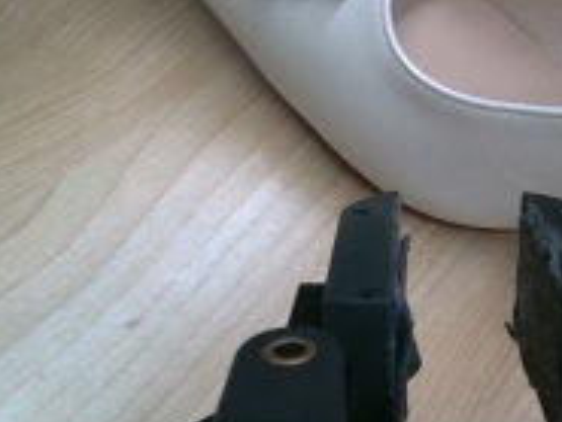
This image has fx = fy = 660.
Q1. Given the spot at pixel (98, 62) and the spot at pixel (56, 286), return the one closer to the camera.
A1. The spot at pixel (56, 286).

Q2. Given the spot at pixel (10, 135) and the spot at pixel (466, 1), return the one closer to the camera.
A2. The spot at pixel (10, 135).

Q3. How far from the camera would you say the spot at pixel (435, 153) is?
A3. 14.4 cm.

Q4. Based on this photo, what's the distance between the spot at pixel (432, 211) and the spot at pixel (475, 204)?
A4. 1.2 cm.

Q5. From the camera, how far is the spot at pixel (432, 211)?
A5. 16.1 cm.

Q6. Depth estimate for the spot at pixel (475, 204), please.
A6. 15.2 cm.

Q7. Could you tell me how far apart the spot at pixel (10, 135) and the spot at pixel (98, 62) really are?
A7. 2.8 cm.

